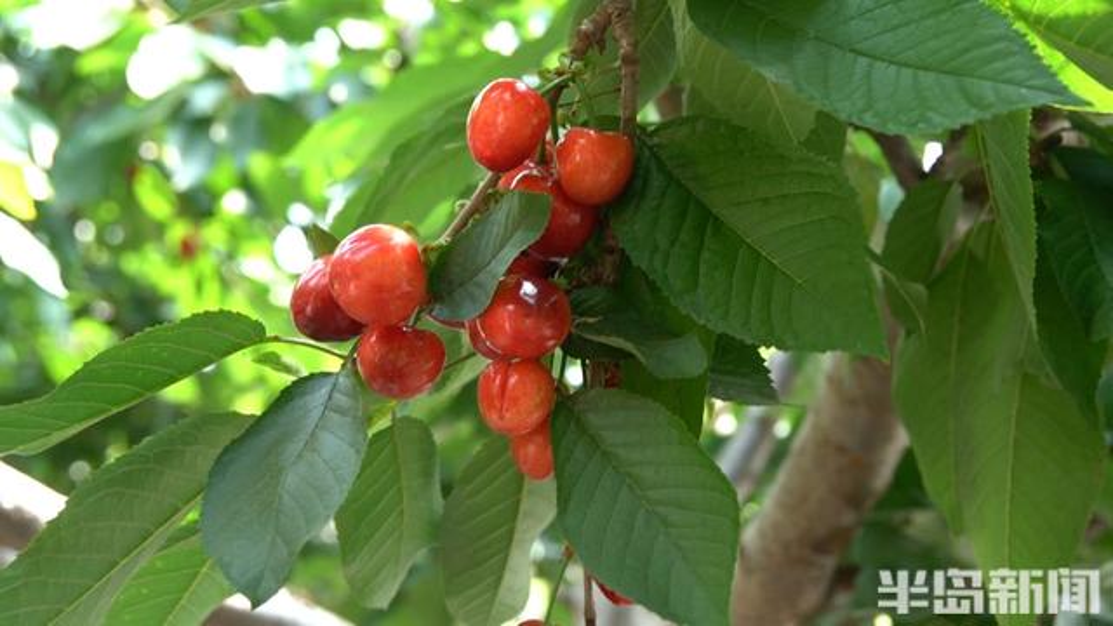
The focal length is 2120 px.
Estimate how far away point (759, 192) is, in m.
0.491
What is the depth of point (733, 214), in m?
0.491
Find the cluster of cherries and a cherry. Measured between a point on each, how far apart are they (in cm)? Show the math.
Cluster of cherries: at (517, 301), depth ≈ 47.3 cm
Cherry: at (378, 275), depth ≈ 47.4 cm
Difference across the image ≈ 3.2 cm
Depth difference = 47.4 - 47.3 = 0.1 cm
Distance = sqrt(difference across the image^2 + depth difference^2) = sqrt(3.2^2 + 0.1^2) = 3.2 cm
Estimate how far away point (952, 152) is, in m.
0.678
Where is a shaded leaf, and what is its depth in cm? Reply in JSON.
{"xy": [752, 237], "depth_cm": 48.8}
